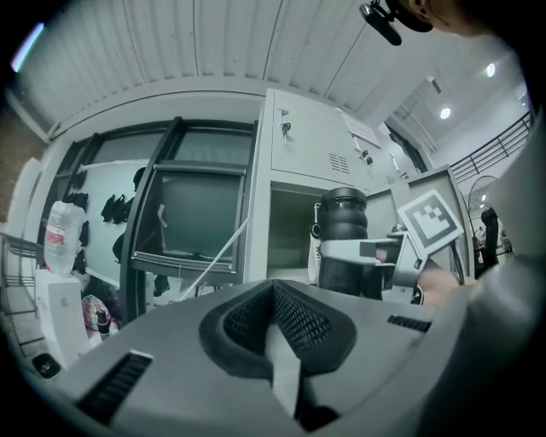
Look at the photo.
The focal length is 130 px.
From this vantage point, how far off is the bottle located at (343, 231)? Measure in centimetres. 18.5
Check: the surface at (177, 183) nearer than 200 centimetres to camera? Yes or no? Yes
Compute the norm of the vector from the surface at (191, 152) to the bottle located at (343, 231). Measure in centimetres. 169.7
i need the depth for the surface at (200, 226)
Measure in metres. 1.086
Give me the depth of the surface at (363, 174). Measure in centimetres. 38.2
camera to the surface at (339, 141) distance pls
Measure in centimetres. 40.4
